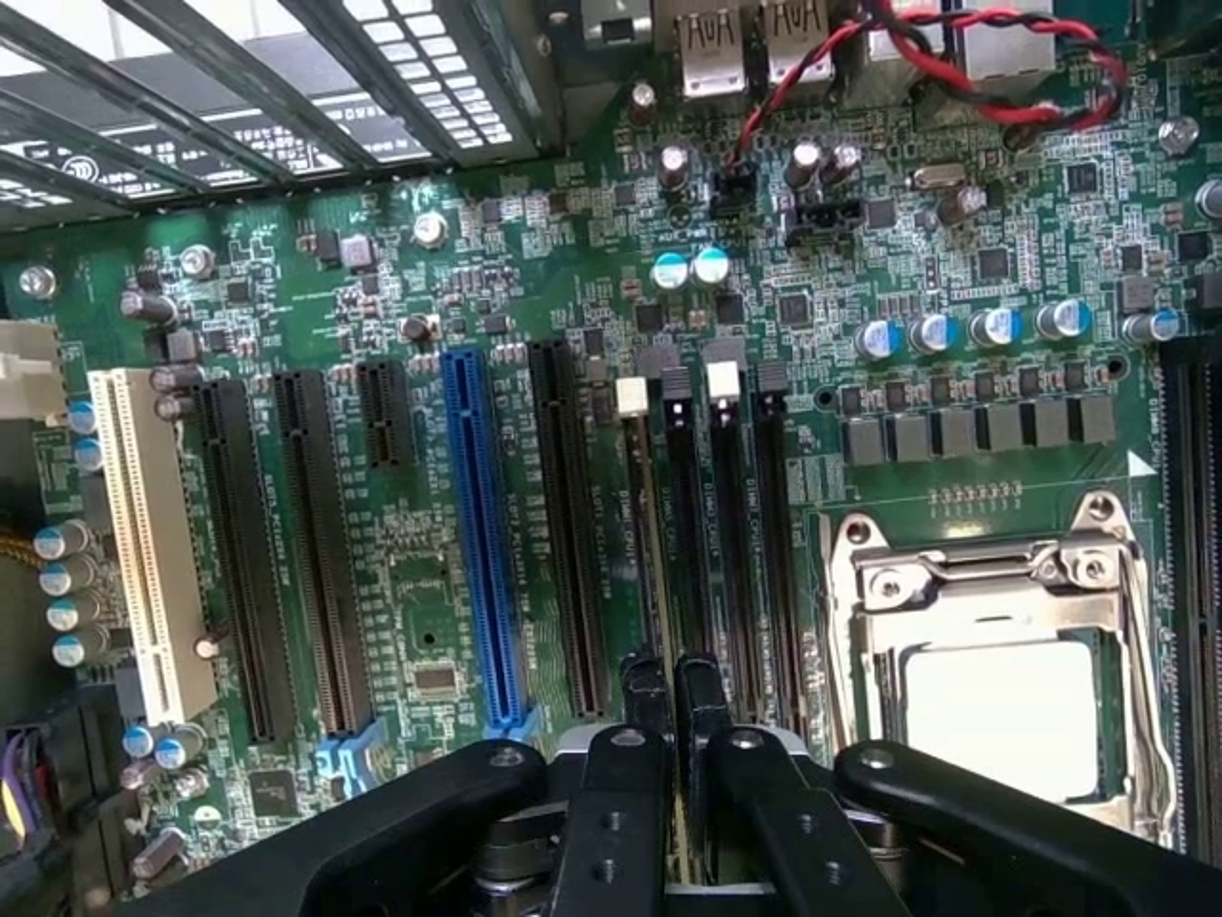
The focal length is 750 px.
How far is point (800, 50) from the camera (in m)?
0.15
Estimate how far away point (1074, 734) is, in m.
0.17
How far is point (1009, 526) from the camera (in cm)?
17.5
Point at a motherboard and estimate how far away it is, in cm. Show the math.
Pixel: (413, 453)
Edges: (39, 467), (1209, 444)
Apparent span = sqrt((1209 - 39)^2 + (467 - 444)^2) = 1170 px
Actual span ≈ 28.3 cm
Distance from the camera = focal length * actual span / apparent span = 750 * 28.3 / 1170 = 18.1 cm
